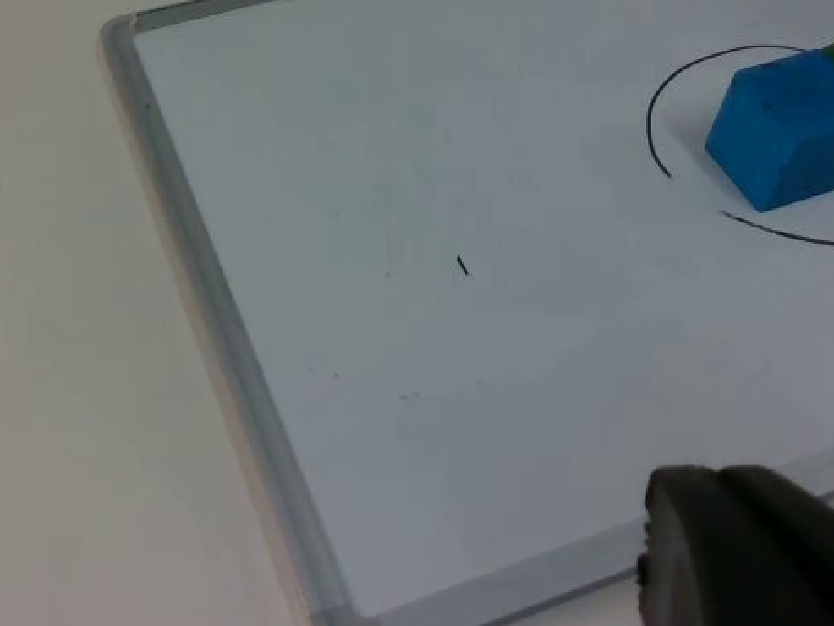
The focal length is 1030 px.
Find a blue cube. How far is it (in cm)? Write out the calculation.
Pixel: (777, 132)
Edge pixels: (773, 61), (773, 207)
Span in pixels = 207 - 61 = 146 px
Actual span ~ 6.9 cm
Depth = focal length * actual span / span in pixels = 1030 * 6.9 / 146 = 48.7 cm
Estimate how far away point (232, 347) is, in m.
0.457
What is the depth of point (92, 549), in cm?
39.7
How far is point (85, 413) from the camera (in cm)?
43.6
